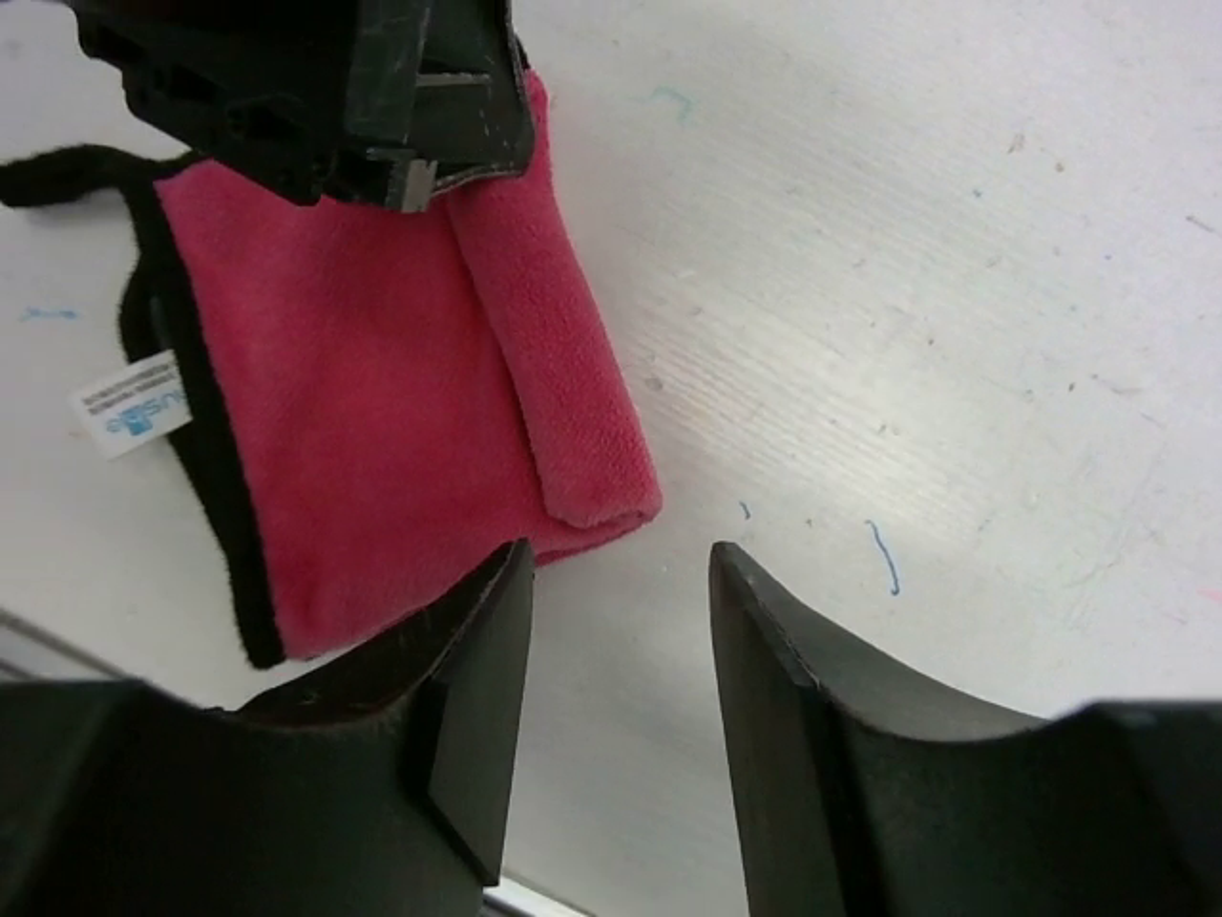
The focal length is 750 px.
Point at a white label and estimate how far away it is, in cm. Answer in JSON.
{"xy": [128, 409], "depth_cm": 21.9}
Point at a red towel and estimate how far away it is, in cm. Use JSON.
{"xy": [417, 373], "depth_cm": 21.1}
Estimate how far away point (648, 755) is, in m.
0.22
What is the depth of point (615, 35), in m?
0.23
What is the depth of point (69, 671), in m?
0.22
